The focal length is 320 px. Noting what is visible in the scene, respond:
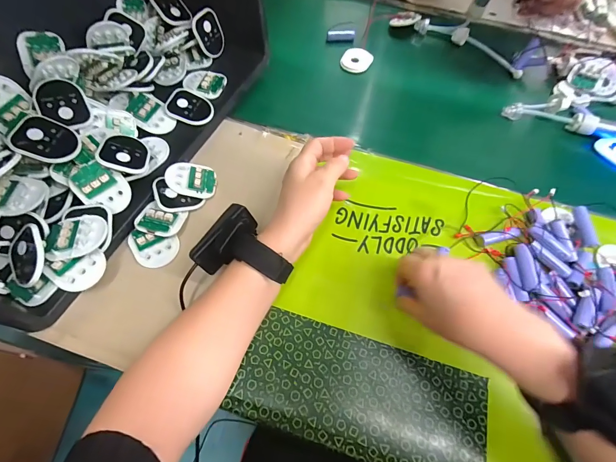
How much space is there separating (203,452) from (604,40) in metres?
1.204

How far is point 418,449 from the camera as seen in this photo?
0.285 meters

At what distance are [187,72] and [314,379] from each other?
45.7 centimetres

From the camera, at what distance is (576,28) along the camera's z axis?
655 millimetres

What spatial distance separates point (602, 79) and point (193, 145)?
67.3cm

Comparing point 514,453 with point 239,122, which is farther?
point 239,122

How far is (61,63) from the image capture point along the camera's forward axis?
372 millimetres

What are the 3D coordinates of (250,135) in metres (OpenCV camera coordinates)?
(-0.080, -0.135, 0.456)

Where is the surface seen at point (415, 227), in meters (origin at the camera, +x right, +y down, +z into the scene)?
(0.131, -0.004, 0.397)

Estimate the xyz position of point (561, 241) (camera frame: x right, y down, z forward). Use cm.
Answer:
(28.8, 1.2, 36.7)

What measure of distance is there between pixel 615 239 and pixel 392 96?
491 millimetres

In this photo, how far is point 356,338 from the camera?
0.332 metres

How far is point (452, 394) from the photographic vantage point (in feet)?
1.018

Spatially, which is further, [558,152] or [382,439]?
[558,152]

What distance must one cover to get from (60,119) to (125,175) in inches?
3.66

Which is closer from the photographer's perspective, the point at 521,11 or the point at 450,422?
the point at 450,422

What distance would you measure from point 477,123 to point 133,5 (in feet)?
2.163

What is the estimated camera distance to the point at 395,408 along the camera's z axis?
0.986 feet

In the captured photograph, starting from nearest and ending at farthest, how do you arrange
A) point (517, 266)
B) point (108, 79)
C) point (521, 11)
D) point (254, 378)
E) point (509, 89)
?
point (254, 378) → point (517, 266) → point (108, 79) → point (521, 11) → point (509, 89)

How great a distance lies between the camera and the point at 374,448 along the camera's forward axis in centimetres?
28.6

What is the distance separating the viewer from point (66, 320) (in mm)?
326

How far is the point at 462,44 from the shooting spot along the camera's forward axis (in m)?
0.609

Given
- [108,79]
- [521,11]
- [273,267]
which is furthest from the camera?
[521,11]
